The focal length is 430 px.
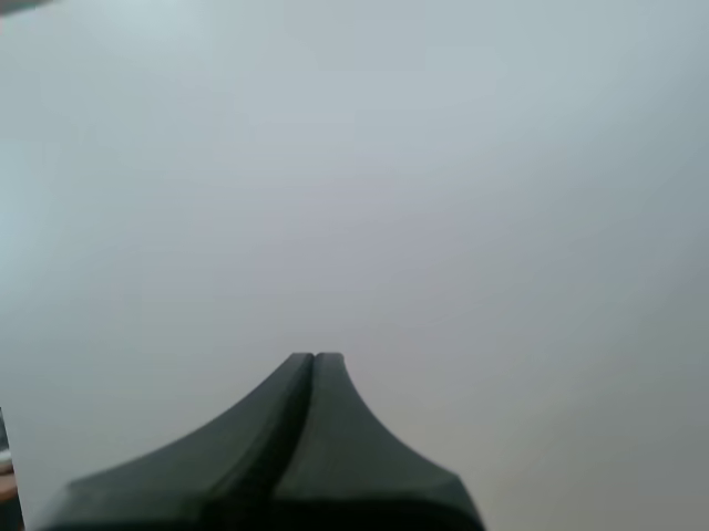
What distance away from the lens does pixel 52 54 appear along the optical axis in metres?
0.518

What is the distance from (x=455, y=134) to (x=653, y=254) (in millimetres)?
243

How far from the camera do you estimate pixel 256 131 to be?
19.35 inches

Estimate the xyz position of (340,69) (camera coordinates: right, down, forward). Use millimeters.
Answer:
(-25, -220, 483)

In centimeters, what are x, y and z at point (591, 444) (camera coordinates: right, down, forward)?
(23.8, 18.8, 44.5)

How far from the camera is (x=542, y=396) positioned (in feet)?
1.485

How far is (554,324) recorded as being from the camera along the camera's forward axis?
454 mm

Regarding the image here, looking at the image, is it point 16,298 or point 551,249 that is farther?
point 16,298

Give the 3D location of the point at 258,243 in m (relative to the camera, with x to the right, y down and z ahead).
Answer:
(-0.118, -0.023, 0.489)

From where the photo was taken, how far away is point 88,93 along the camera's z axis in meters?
0.513

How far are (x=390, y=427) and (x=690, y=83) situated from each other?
1.589 ft

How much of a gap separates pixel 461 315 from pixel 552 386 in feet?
0.393

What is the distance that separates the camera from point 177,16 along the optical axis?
503 millimetres

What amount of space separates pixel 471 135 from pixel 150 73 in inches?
15.01

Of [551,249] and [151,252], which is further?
[151,252]

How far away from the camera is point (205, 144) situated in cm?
49.8

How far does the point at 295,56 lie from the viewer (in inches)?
19.22

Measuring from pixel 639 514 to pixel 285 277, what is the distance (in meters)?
0.446

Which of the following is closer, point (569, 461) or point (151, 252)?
point (569, 461)

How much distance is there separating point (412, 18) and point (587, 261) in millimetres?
329

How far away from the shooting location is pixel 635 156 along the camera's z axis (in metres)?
0.451
